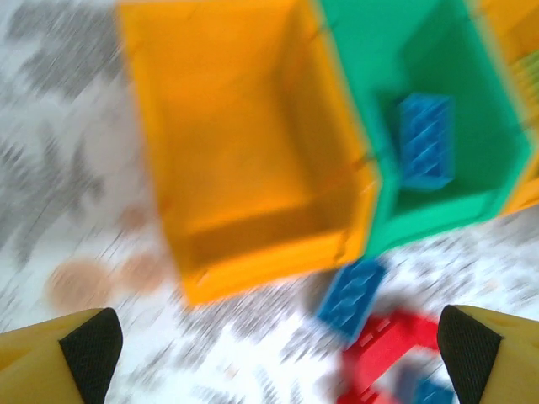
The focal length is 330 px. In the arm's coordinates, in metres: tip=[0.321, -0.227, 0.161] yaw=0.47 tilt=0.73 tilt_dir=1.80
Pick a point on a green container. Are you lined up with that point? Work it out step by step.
Green container: pixel (401, 48)
Going straight down, the gripper lands at: (234, 302)
Offset right in the picture ≈ 0.147 m
Offset up in the picture ≈ 0.219 m
Picture right, in the arm's axes = (cos(yaw), sin(yaw)) = (cos(0.47), sin(0.47)) = (0.892, 0.453)
Picture up, in the arm's axes = (-sin(yaw), cos(yaw)) = (-0.453, 0.892)
Move = offset right × picture right + offset up × picture up = 0.147 × (0.892, 0.453) + 0.219 × (-0.453, 0.892) = (0.032, 0.262) m
New position = tip + move = (0.321, -0.227) + (0.032, 0.262) = (0.353, 0.035) m
Length of the move = √(0.032² + 0.262²) = 0.264 m
Lined up (within 0.02 m)? 0.264 ≥ 0.02, so no
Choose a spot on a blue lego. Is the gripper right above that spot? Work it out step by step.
Blue lego: pixel (345, 309)
Going straight down, the gripper lands at: (234, 302)
Offset right in the picture ≈ 0.076 m
Offset up in the picture ≈ -0.006 m
Picture right, in the arm's axes = (cos(yaw), sin(yaw)) = (cos(0.47), sin(0.47)) = (0.892, 0.453)
Picture up, in the arm's axes = (-sin(yaw), cos(yaw)) = (-0.453, 0.892)
Move = offset right × picture right + offset up × picture up = 0.076 × (0.892, 0.453) + (-0.006) × (-0.453, 0.892) = (0.071, 0.029) m
New position = tip + move = (0.321, -0.227) + (0.071, 0.029) = (0.392, -0.198) m
Length of the move = √(0.071² + 0.029²) = 0.077 m
Lined up (within 0.02 m)? 0.077 ≥ 0.02, so no
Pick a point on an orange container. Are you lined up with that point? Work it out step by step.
Orange container: pixel (264, 170)
Going straight down, the gripper lands at: (234, 302)
Offset right in the picture ≈ 0.023 m
Offset up in the picture ≈ 0.100 m
Picture right, in the arm's axes = (cos(yaw), sin(yaw)) = (cos(0.47), sin(0.47)) = (0.892, 0.453)
Picture up, in the arm's axes = (-sin(yaw), cos(yaw)) = (-0.453, 0.892)
Move = offset right × picture right + offset up × picture up = 0.023 × (0.892, 0.453) + 0.100 × (-0.453, 0.892) = (-0.025, 0.100) m
New position = tip + move = (0.321, -0.227) + (-0.025, 0.100) = (0.296, -0.127) m
Length of the move = √((-0.025)² + 0.100²) = 0.103 m
Lined up (within 0.02 m)? 0.103 ≥ 0.02, so no
